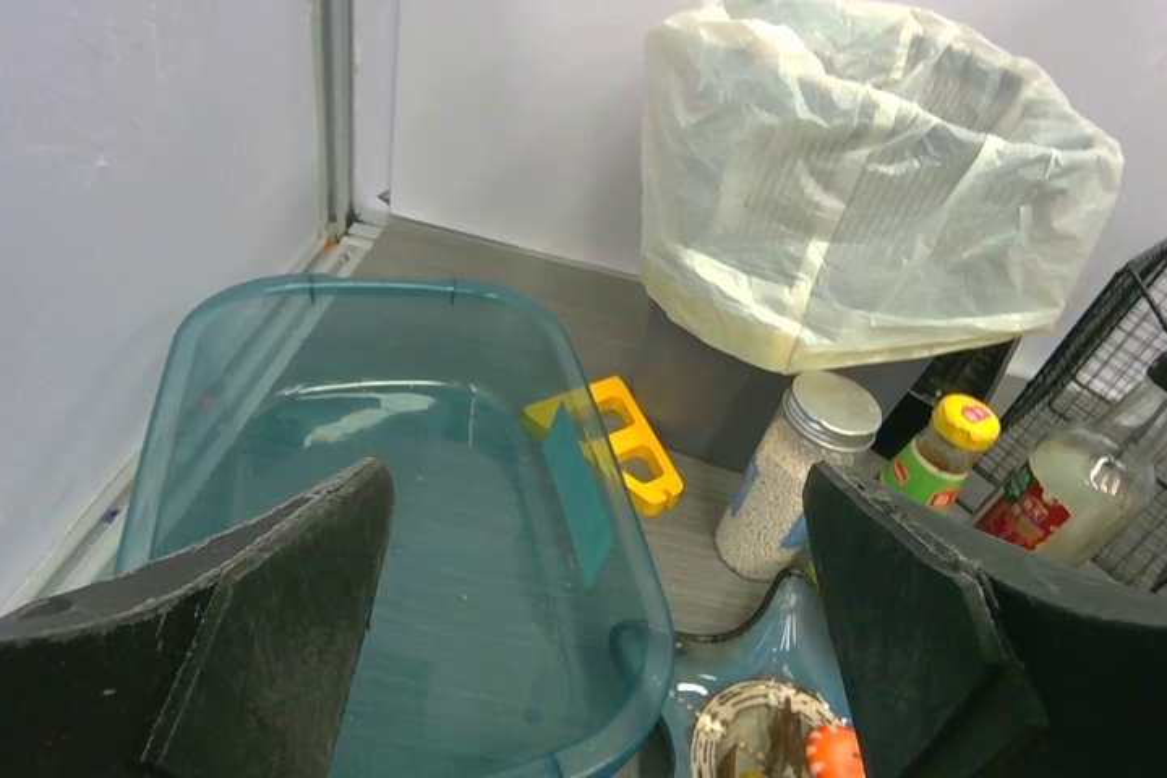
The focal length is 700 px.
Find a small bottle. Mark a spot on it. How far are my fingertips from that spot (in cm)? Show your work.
Where the fingertips would meet: pixel (607, 477), depth ≈ 14.9 cm
Small bottle: pixel (1083, 485), depth ≈ 39.4 cm
Ahead = object depth - fingertip depth = 39.4 - 14.9 = 24.5 cm
Right of the fingertips ≈ 26.5 cm
Down from the fingertips ≈ 3.6 cm
Straight-line distance = √(ahead² + right² + down²) = √(24.5² + 26.5² + 3.6²) = 36.3 cm
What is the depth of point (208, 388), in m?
0.44
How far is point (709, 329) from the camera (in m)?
0.44
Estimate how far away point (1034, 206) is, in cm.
38.5
